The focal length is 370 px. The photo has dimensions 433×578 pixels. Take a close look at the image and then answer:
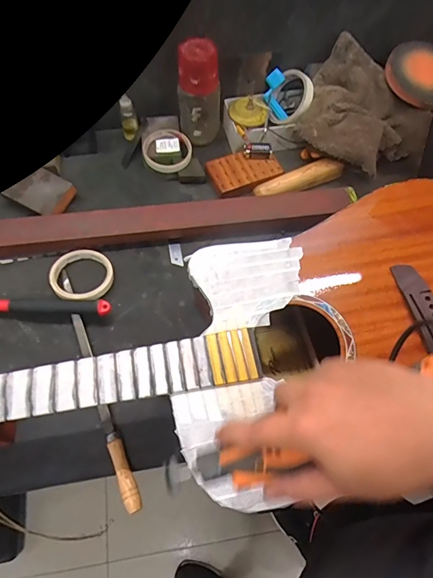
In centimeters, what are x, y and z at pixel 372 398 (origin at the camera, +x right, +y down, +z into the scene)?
(9.9, 6.9, 23.9)

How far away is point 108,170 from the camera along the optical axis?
67.6cm

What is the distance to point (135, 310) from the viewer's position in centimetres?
56.1

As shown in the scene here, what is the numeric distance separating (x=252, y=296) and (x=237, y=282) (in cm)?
2.5

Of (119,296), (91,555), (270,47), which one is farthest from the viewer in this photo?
(91,555)

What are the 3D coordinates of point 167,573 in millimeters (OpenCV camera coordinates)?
(-135, 782, 1030)

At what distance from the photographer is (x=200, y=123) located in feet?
2.19

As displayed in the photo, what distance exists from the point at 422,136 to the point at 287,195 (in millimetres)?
247

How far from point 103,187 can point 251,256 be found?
0.33 metres

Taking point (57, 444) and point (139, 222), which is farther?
point (139, 222)

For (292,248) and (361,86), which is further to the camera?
(361,86)

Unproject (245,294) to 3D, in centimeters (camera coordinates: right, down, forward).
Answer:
(3.5, 0.7, 44.8)

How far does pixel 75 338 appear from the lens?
53.2 cm

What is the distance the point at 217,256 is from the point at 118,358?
171 mm

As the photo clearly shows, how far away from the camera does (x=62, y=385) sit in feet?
1.30

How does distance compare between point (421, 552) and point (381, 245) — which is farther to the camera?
point (381, 245)

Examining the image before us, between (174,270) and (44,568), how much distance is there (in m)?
1.01

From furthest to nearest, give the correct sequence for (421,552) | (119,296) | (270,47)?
(270,47)
(119,296)
(421,552)

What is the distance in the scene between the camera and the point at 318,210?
0.62 m

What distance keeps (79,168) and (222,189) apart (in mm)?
265

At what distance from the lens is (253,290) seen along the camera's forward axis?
17.77 inches

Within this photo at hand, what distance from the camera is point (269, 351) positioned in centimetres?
52.6

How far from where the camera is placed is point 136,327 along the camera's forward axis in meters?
0.55
